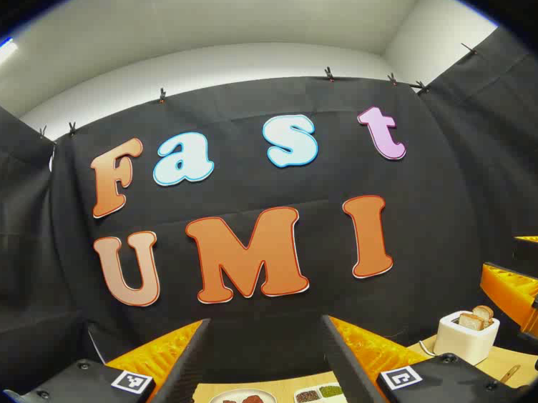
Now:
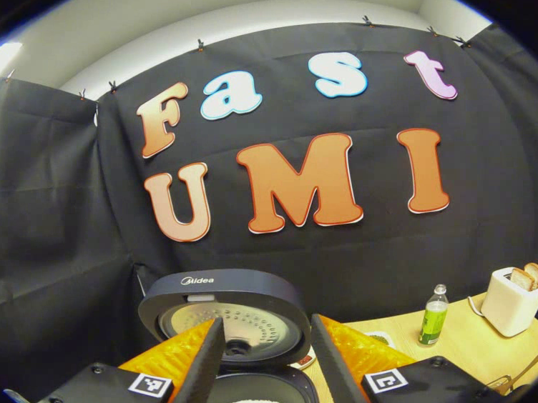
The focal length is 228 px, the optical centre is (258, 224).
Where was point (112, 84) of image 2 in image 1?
[72, 126]
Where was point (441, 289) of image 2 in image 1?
hidden
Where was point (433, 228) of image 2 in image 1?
[376, 289]
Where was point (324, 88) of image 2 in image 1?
[275, 157]
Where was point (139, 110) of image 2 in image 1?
[93, 163]
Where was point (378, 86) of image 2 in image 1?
[329, 152]
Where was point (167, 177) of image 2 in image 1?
[116, 241]
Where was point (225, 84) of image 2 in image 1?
[180, 146]
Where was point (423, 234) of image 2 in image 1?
[367, 296]
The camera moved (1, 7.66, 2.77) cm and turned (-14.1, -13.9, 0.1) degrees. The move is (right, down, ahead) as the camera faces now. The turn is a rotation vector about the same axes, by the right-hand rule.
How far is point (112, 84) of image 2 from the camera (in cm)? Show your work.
Same point in image 1: (72, 126)
Lens distortion: too large to triangulate
Depth: about 83.9 cm
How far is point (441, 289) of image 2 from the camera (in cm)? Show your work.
Same point in image 1: hidden, so can't triangulate
Depth: about 39.9 cm
